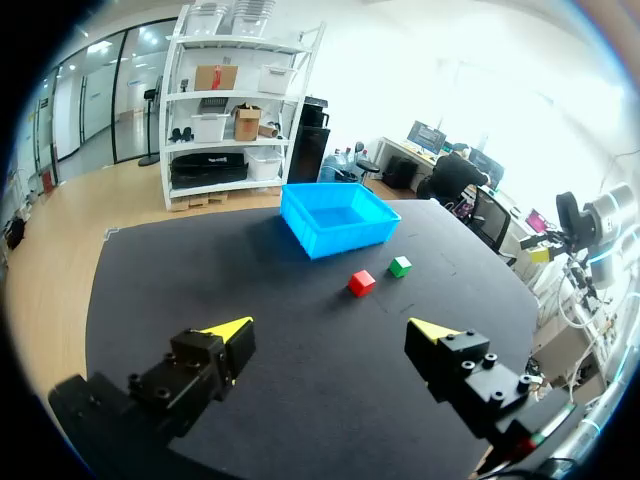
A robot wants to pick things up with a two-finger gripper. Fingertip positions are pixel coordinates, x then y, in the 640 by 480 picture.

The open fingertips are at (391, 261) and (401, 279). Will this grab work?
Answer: Yes

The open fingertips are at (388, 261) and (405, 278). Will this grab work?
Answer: Yes

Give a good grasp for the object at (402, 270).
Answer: [[387, 261], [410, 276]]

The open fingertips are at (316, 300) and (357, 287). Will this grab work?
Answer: No

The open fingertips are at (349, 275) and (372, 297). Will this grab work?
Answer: Yes

